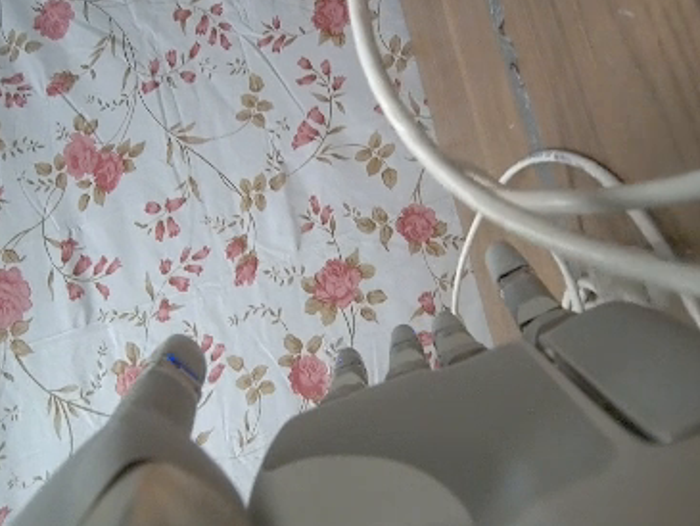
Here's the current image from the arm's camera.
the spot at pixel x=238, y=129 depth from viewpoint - 565 millimetres
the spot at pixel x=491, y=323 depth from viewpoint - 493 millimetres
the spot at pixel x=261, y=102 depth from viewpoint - 568 millimetres
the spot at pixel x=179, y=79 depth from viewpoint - 585 millimetres
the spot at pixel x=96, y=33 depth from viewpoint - 608 millimetres
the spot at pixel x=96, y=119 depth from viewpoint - 588 millimetres
